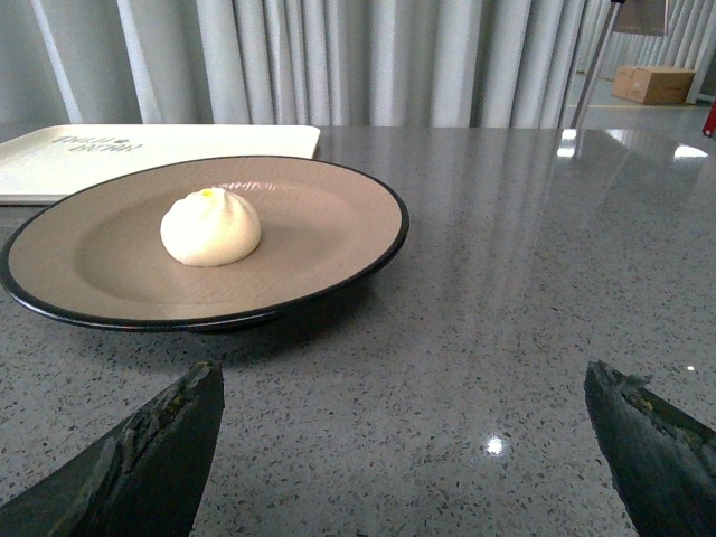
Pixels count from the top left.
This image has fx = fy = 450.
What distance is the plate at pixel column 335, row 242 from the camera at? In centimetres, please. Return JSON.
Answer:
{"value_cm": 28.5}
